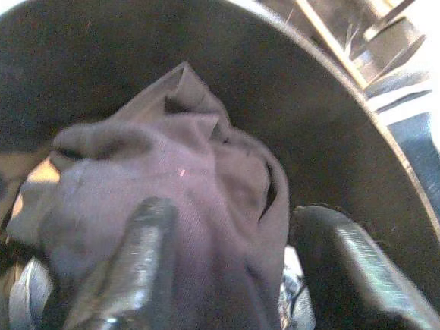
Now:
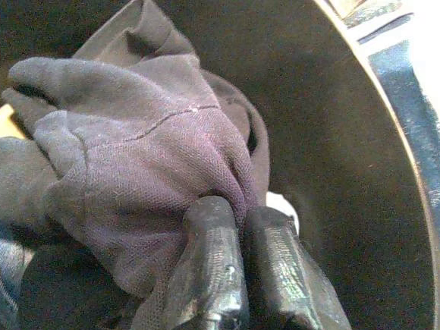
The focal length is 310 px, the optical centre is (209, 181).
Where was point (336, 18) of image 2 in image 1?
[359, 91]
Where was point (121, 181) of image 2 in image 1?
moved
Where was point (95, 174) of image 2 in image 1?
moved
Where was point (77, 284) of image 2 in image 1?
hidden
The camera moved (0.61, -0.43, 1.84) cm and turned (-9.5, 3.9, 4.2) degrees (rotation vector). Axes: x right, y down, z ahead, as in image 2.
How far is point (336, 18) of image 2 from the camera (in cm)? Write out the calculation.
Match in image 1: (359, 91)
Lens distortion: small
Corrected for the turn = (359, 91) rotated by (9.5, -3.9, -4.2) degrees = (334, 25)
Parallax in y = 25 - 18 = 7 px, too small to triangulate
Depth ≈ 22.1 cm
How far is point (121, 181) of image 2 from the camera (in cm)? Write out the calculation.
Match in image 1: it moved, so can't triangulate
Depth ≈ 9.8 cm
